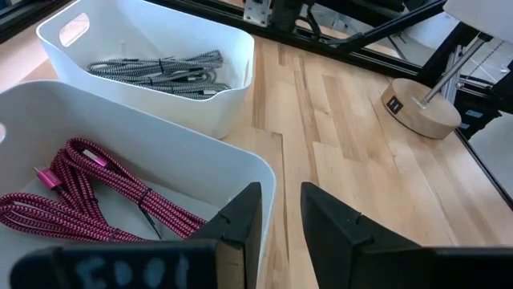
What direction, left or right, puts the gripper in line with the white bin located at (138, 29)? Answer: left
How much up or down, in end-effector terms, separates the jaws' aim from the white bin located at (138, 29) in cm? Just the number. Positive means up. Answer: +8.6
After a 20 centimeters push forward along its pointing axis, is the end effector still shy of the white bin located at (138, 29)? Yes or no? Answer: yes
